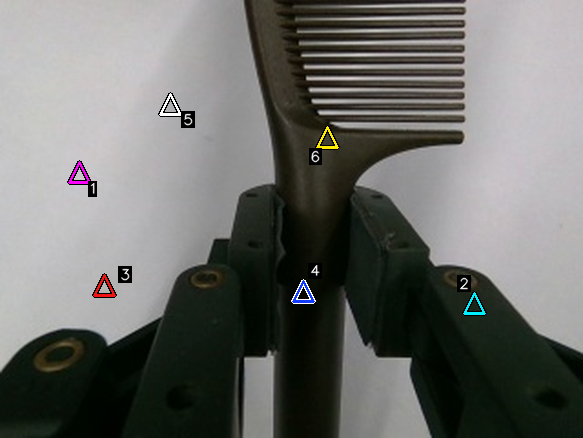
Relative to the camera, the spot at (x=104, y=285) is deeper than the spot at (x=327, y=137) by 76 millimetres.
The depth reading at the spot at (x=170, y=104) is 170 millimetres.
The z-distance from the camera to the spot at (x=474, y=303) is 64 millimetres.
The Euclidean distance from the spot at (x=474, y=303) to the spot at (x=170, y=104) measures 148 millimetres.
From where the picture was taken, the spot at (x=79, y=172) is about 167 millimetres away.
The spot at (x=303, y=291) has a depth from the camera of 93 millimetres.
